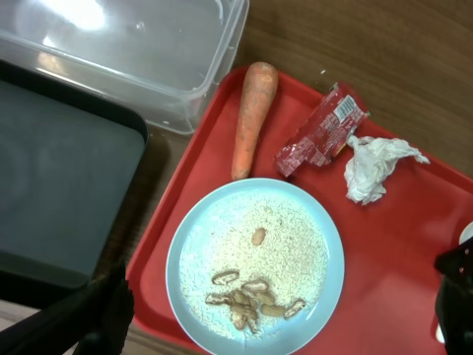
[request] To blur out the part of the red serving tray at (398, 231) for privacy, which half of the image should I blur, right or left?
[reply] right
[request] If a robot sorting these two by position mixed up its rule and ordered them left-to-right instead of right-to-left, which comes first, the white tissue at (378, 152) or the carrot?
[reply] the carrot
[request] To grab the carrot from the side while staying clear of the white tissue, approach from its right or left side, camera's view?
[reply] left
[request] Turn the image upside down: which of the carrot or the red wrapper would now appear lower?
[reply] the carrot
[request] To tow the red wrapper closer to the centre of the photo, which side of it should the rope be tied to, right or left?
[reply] left
